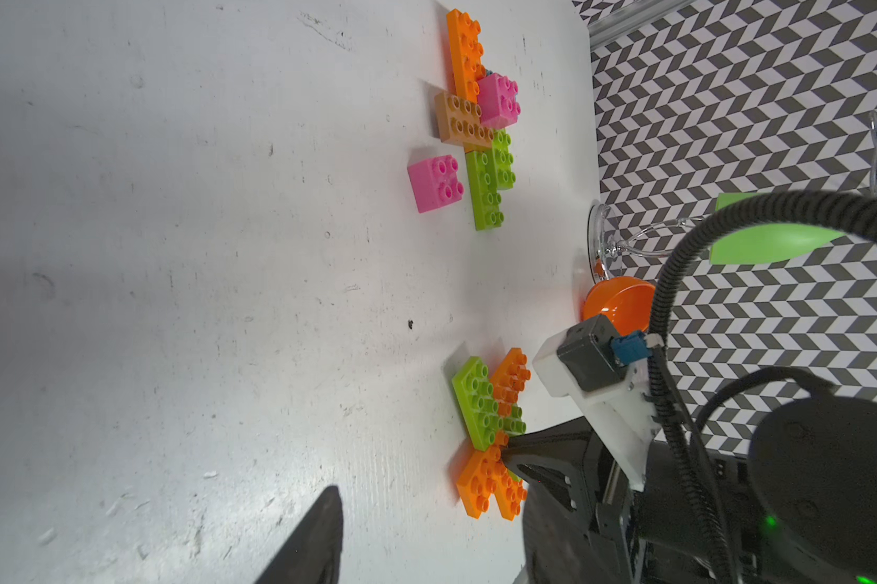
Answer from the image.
Operator: How wide must the gripper open to fit around the loose pink square?
Robot: 1.4 in.
Operator: How far is the loose pink square from where the picture was taken?
Robot: 9.8 in.
